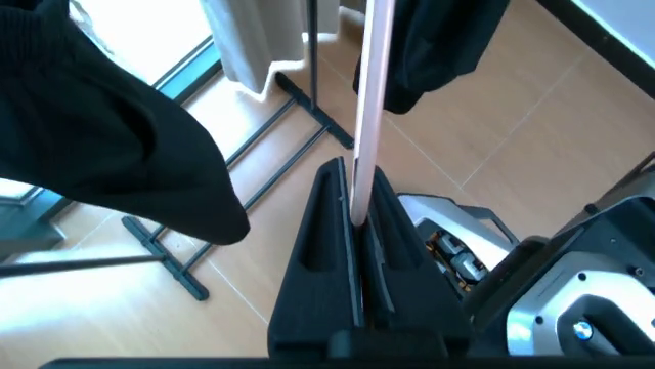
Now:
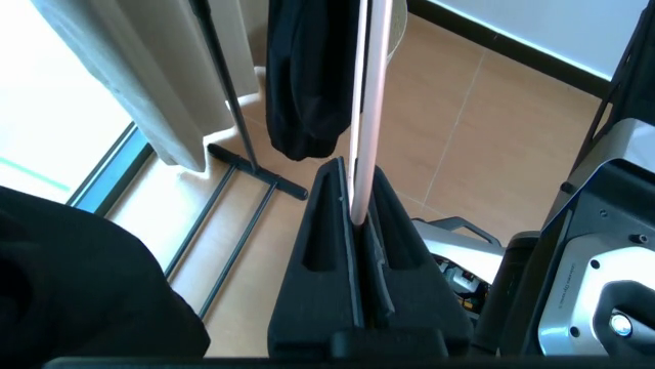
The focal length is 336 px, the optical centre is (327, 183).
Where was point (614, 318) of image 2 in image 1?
[579, 323]
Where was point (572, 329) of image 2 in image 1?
[538, 317]
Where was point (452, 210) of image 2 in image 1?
[487, 201]
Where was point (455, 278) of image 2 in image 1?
[465, 263]
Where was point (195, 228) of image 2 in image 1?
[246, 145]
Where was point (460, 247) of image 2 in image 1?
[479, 237]
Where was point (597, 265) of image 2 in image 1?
[583, 278]
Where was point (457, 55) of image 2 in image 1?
[553, 47]
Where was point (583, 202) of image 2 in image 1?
[598, 225]
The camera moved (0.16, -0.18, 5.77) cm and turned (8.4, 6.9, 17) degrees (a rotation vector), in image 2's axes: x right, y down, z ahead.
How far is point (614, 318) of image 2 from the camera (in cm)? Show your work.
Same point in image 1: (579, 323)
Lens distortion: small
Corrected for the turn = (579, 323) rotated by (-8.4, -6.9, -17) degrees = (567, 295)
Shift in x = 567 - 614 = -47 px
Pixels from centre = 567 - 327 = 240 px
Depth = (focal length × move right - pixels from centre × move ahead) / shift = (336 × 0.16 - 240 × 5.77) / (-47) = (53.76 - 1384.8) / (-47) = -1331.04 / (-47) = 28.3 cm
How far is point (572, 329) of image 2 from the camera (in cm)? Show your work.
Same point in image 1: (538, 317)
Lens distortion: small
Corrected for the turn = (538, 317) rotated by (-8.4, -6.9, -17) degrees = (531, 302)
Shift in x = 531 - 572 = -41 px
Pixels from centre = 531 - 327 = 204 px
Depth = (focal length × move right - pixels from centre × move ahead) / shift = (336 × 0.16 - 204 × 5.77) / (-41) = (53.76 - 1177.08) / (-41) = -1123.32 / (-41) = 27.4 cm
